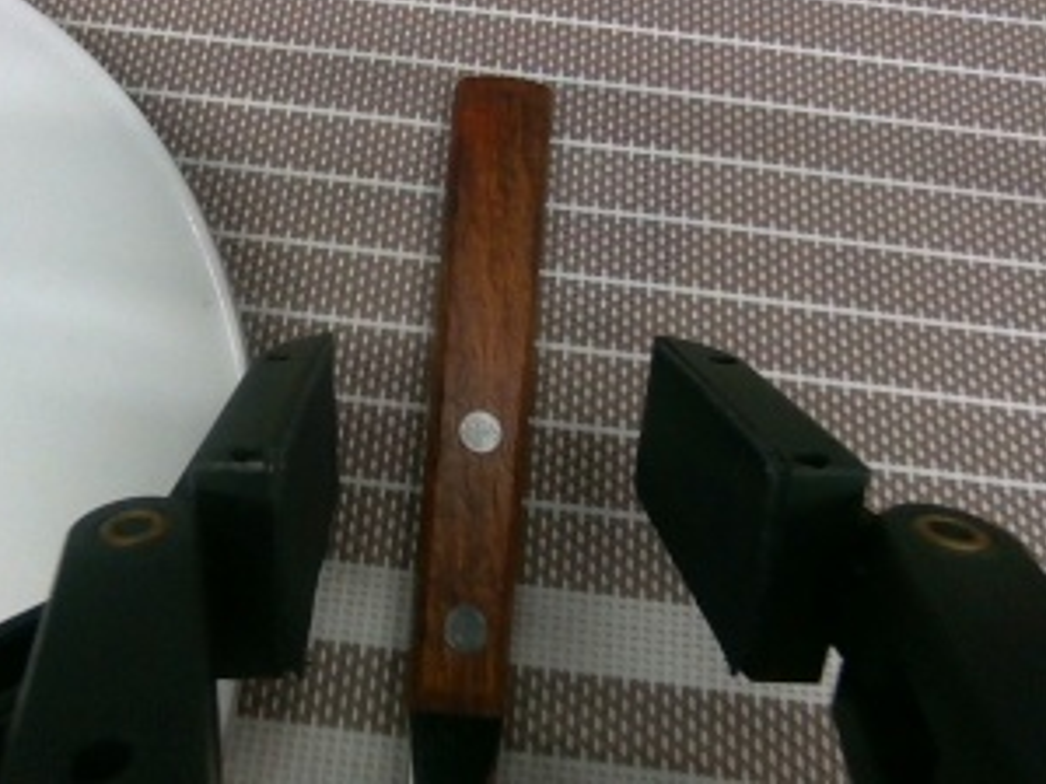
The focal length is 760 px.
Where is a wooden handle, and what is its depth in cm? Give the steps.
Location: (502, 110)
Edges: (458, 711), (505, 83)
Span in the image = √((505 − 458)² + (711 − 83)²) = 630 px
Real span ≈ 9.6 cm
Depth = focal length × real span ÷ span in the image = 760 × 9.6 ÷ 630 = 11.6 cm
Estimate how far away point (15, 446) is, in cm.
11.2
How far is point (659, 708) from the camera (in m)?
0.108
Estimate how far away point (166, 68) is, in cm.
13.6
